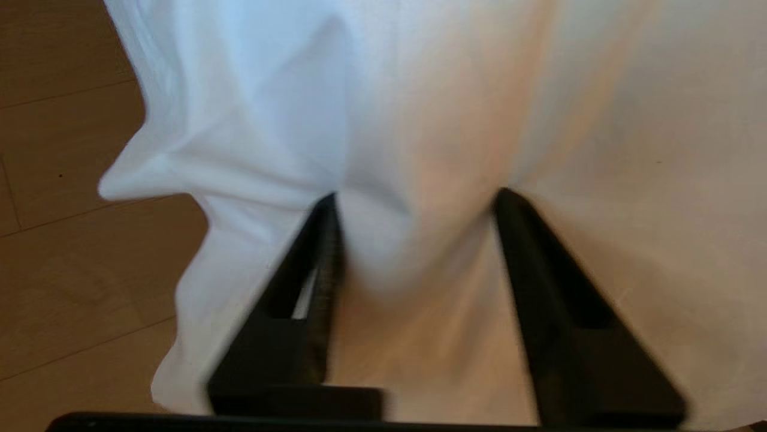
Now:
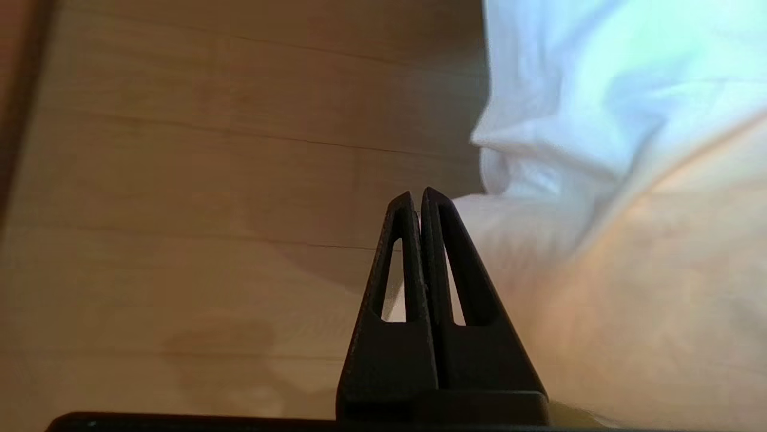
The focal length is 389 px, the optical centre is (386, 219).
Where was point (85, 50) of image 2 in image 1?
out of view
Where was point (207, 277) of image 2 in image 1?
[102, 385]
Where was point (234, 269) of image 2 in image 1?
[131, 362]
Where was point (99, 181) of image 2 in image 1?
out of view
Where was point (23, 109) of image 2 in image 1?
out of view
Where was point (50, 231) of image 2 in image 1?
out of view
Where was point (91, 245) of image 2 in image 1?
out of view
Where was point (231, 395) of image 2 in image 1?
out of view
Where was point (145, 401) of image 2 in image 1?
out of view
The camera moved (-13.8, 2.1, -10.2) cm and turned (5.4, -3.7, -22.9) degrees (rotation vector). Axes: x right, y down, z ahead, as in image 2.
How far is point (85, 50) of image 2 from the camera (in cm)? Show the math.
Same point in image 1: out of view, so can't triangulate
Estimated depth ≈ 69.8 cm
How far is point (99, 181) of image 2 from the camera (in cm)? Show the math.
Same point in image 1: out of view, so can't triangulate
Estimated depth ≈ 65.8 cm
